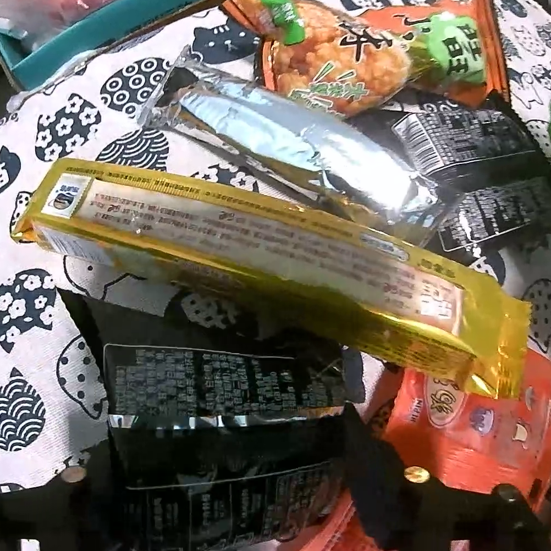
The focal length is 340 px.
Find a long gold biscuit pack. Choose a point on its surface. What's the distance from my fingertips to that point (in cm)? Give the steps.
Where the fingertips would meet: at (242, 407), depth: about 13.1 cm
Long gold biscuit pack: at (338, 278), depth: about 9.7 cm
Ahead = object depth - fingertip depth = 9.7 - 13.1 = -3.4 cm
Right of the fingertips: about 2.9 cm
Down from the fingertips: about -4.7 cm
Distance = sqrt(ahead^2 + right^2 + down^2) = sqrt((-3.4)^2 + 2.9^2 + (-4.7)^2) = 6.5 cm
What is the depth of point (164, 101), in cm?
12.7
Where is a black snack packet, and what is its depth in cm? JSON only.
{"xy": [228, 449], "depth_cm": 8.6}
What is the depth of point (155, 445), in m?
0.08
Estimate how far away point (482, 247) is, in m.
0.12
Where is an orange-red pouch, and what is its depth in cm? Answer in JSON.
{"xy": [472, 442], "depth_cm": 10.0}
